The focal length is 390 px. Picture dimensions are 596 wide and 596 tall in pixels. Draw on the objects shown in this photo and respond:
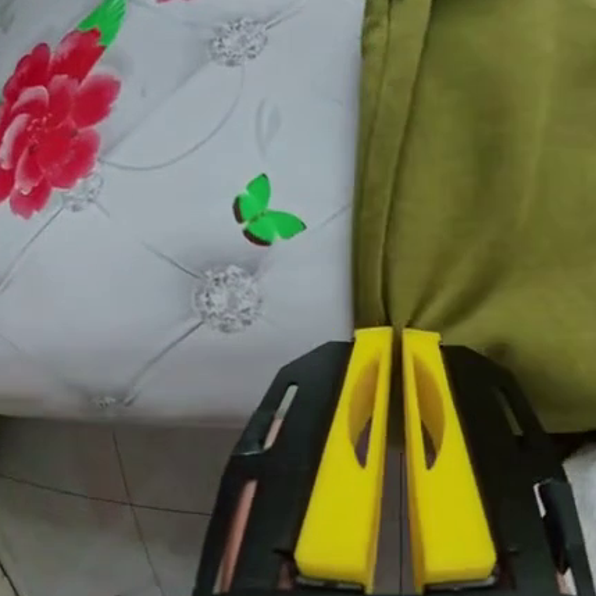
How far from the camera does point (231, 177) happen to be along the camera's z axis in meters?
0.202

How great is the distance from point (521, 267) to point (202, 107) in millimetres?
189

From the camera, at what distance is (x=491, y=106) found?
0.522 ft

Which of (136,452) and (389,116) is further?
(136,452)

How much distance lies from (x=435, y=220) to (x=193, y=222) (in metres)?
0.123

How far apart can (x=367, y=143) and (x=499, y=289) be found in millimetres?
91

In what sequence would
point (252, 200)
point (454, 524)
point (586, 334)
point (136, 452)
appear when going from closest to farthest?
point (454, 524), point (586, 334), point (252, 200), point (136, 452)

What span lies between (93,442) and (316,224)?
1.336 metres

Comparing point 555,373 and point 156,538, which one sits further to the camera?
point 156,538

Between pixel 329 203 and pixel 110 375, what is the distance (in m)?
0.160

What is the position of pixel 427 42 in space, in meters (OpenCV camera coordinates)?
(0.056, -0.130, 0.165)

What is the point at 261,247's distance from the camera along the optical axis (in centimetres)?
19.7

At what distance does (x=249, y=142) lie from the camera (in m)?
0.201

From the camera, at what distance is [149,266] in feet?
0.690

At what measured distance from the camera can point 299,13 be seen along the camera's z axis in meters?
0.195

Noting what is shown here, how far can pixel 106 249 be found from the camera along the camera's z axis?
0.710 feet

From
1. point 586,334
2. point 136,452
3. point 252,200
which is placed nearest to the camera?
point 586,334

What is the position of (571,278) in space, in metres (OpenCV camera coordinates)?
(0.131, -0.012, 0.157)

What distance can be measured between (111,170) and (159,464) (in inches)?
45.08

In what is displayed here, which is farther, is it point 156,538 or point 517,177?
point 156,538

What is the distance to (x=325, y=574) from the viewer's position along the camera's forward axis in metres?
0.058

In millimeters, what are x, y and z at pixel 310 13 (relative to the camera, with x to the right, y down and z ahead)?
(-2, -162, 193)

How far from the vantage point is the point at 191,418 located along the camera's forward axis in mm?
224
